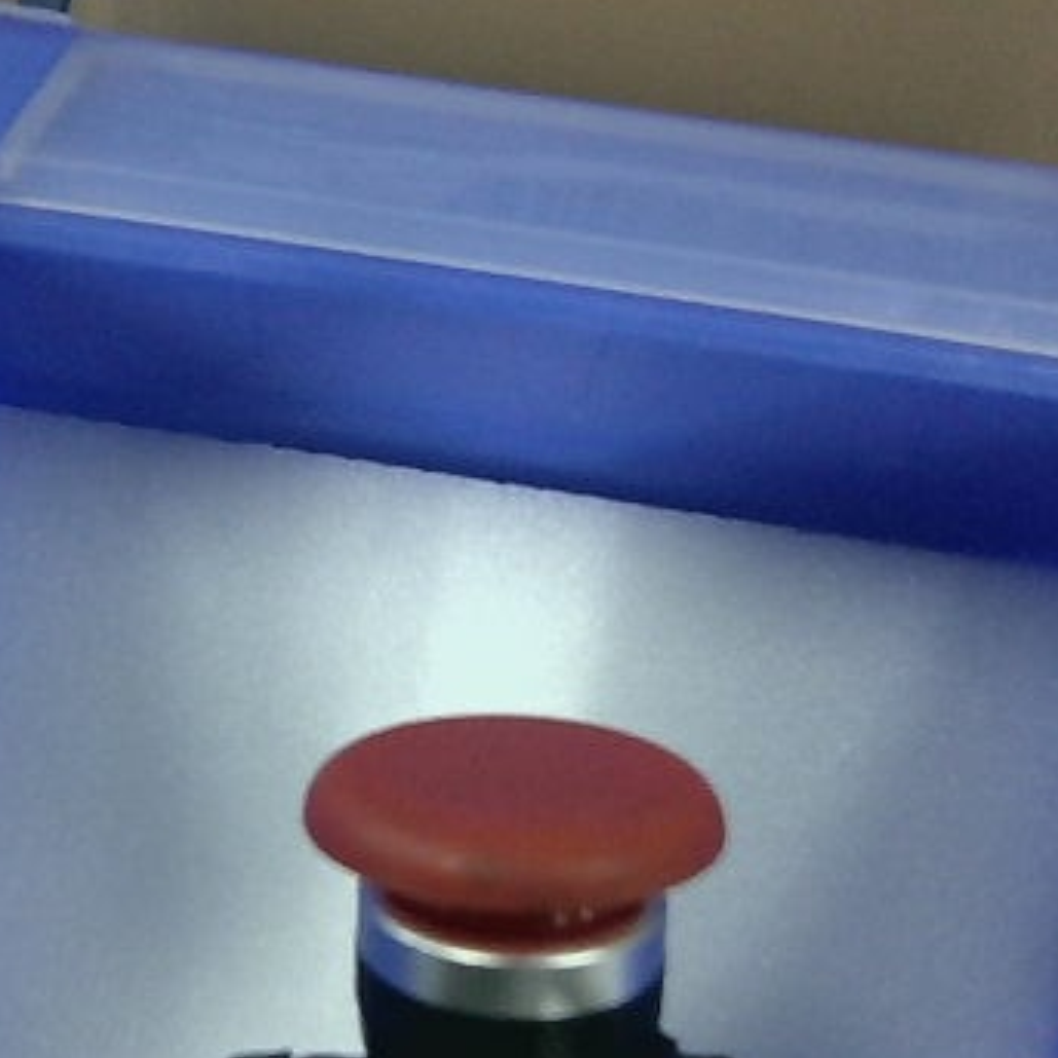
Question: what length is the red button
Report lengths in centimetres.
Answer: I make the red button about 3.9 centimeters.

